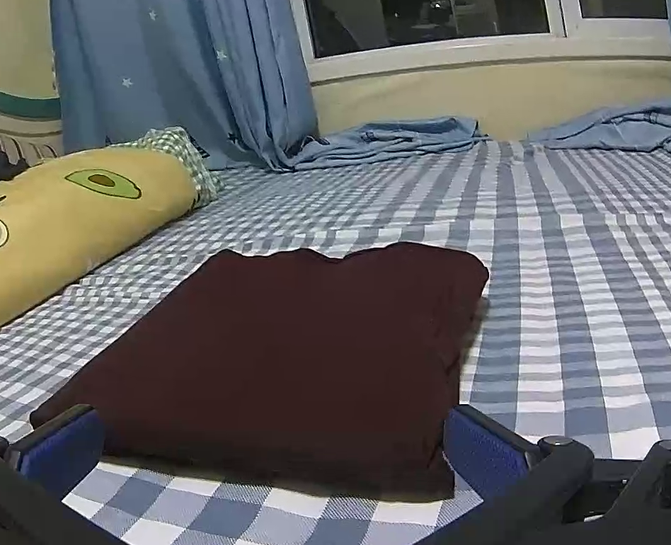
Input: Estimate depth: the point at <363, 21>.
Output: 1590 millimetres
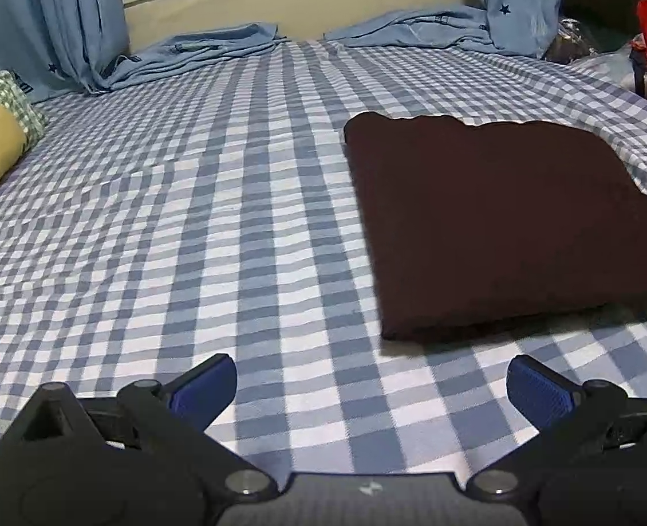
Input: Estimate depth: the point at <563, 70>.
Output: 843 millimetres
